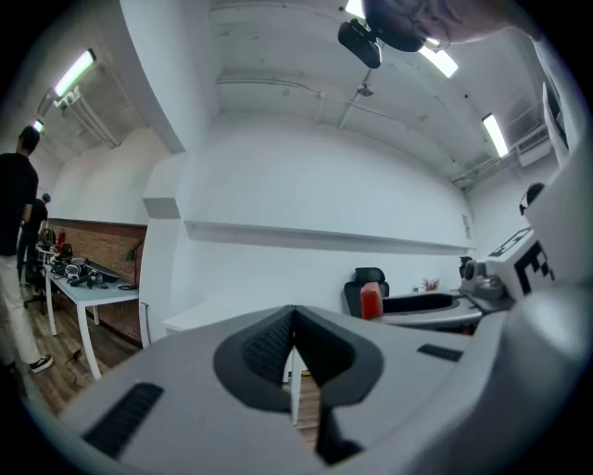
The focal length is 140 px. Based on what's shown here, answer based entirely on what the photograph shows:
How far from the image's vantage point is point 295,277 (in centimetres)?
125.3

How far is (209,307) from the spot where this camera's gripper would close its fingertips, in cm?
118.7

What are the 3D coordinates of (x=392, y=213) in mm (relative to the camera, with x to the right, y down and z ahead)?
(1128, -283, 1448)

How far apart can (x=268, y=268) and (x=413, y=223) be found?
1854 millimetres

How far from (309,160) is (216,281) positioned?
151.0 cm

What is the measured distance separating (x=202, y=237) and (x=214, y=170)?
0.67m

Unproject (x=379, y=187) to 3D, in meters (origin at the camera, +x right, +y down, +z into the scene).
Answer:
(1.006, -0.607, 1.500)

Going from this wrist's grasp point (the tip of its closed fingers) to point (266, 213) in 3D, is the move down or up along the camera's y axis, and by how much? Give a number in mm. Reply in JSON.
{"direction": "up", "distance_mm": 260}

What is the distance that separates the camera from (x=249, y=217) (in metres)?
1.14

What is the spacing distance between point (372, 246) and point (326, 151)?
3.991 feet

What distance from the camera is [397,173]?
165.4 cm

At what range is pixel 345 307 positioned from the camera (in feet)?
4.20

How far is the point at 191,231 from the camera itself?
3.791 feet

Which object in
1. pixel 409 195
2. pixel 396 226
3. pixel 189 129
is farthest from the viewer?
pixel 409 195

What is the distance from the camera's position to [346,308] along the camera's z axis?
4.204ft

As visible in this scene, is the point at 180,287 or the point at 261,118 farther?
the point at 261,118

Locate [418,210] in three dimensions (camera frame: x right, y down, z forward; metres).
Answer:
(1.707, -0.389, 1.578)

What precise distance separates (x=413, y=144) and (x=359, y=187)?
5.263 feet

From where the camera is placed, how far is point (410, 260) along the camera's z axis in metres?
1.55

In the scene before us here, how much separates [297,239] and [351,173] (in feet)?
3.22

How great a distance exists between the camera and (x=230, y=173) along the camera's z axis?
1.20 metres

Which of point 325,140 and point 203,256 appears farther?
point 325,140

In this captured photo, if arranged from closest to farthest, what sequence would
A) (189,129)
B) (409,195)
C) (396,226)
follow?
(189,129)
(396,226)
(409,195)

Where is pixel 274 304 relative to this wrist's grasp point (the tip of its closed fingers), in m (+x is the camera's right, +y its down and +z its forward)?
(-0.203, 0.546, 1.063)

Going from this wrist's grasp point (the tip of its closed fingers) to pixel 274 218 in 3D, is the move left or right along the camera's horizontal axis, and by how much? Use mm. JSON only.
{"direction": "left", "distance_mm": 195}

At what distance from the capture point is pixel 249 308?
43.00 inches
